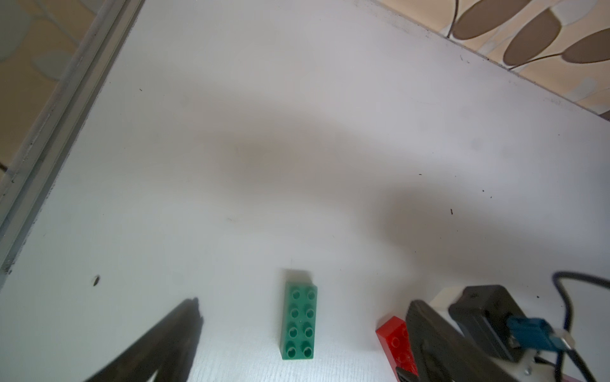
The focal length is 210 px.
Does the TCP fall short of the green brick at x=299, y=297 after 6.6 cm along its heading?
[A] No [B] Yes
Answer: [B]
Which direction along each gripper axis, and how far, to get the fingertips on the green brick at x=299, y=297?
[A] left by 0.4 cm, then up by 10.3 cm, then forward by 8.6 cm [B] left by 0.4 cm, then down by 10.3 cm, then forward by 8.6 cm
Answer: [B]
